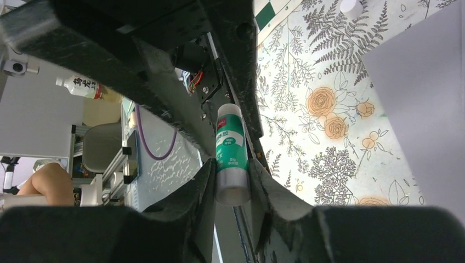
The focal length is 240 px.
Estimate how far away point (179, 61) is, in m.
0.483
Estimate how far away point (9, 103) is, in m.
1.854
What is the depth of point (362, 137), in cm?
26.4
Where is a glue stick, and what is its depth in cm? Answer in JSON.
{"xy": [233, 190], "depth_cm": 12.2}
